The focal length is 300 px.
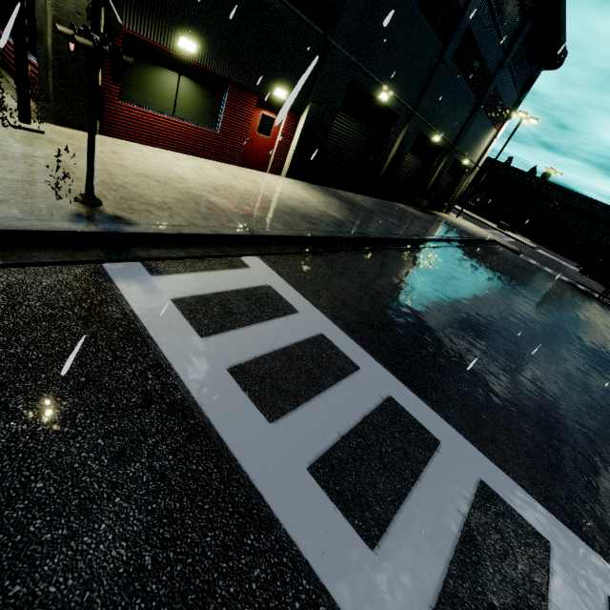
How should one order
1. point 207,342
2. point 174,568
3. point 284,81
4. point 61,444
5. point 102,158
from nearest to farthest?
point 174,568 → point 61,444 → point 207,342 → point 102,158 → point 284,81

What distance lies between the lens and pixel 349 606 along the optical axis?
2215 mm

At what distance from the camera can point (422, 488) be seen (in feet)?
10.8

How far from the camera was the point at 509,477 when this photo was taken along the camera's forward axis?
3939 mm

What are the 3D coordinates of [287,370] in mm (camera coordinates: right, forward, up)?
(-229, 3965, -849)

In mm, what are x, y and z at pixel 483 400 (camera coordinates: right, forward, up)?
(3062, 5227, -1641)

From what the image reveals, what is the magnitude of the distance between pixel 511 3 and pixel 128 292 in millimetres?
25962

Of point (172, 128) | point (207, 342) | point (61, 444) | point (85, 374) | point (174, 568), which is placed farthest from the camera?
point (172, 128)

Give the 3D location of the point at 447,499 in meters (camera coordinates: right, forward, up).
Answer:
(1.54, 3.29, -2.11)

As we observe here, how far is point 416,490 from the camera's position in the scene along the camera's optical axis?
127 inches

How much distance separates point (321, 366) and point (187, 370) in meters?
1.80

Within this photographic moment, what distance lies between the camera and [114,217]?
488cm

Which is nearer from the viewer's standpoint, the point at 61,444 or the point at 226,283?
the point at 61,444

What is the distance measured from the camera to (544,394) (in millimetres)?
6371

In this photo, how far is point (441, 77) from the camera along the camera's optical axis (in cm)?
1702

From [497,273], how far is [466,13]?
12789mm

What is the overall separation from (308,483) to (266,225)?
585cm

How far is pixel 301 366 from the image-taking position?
4133 millimetres

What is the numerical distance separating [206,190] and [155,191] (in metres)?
1.57

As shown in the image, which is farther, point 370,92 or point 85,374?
point 370,92

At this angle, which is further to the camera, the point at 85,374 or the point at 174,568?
the point at 85,374

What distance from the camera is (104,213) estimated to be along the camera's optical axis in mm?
4848

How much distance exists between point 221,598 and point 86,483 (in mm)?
1227
